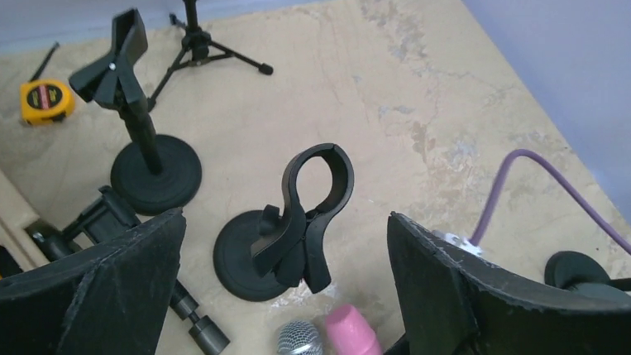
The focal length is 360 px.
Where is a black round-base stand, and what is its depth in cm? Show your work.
Location: (252, 288)
Opposite edges: (231, 220), (258, 301)
Span in pixels = sqrt((258 - 231)^2 + (301 - 220)^2) = 85 px
True span: about 10.2 cm
Depth = focal length * true span / span in pixels = 360 * 10.2 / 85 = 43.2 cm
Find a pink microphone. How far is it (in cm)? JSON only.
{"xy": [350, 332], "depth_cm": 35.2}
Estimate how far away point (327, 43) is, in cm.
62.1
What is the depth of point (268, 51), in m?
0.58
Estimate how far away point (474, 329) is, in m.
0.07
